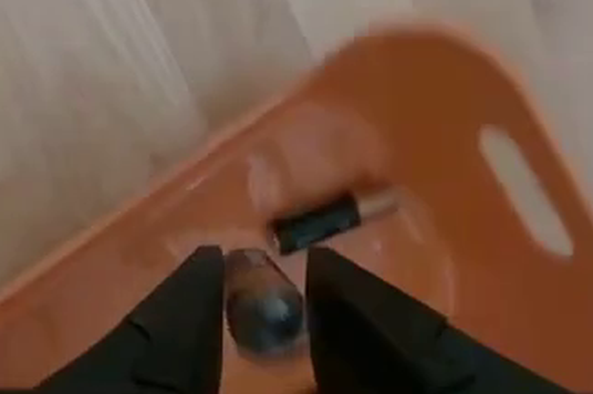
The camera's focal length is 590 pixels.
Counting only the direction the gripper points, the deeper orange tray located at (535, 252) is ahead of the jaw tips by 6.8 cm.
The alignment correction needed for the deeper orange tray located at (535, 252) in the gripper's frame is 9.1 cm to the right and 3.6 cm down.
